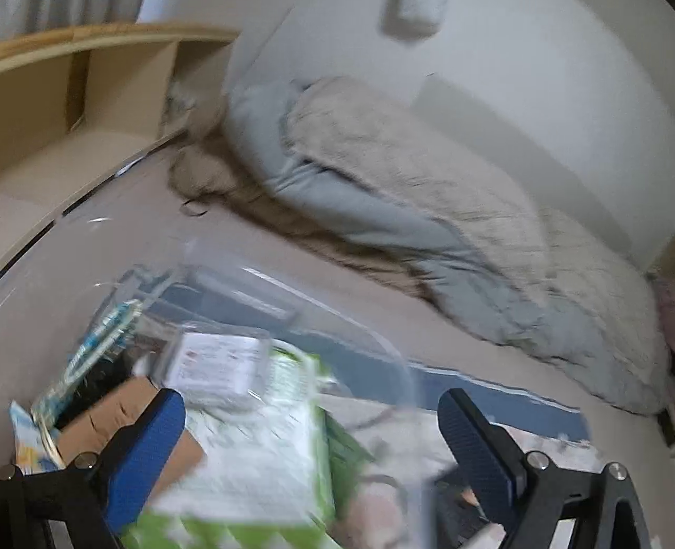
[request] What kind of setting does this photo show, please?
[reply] An indoor room in a home
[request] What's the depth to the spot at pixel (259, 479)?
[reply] 14.3 cm
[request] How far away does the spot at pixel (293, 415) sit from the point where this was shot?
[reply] 18.4 cm
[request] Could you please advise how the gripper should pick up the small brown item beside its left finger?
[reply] Grip it gently by its edges
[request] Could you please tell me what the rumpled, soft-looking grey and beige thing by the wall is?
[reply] It looks like bedding, such as a duvet or blanket.
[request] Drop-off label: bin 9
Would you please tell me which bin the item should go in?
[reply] The item should go in bin 9.
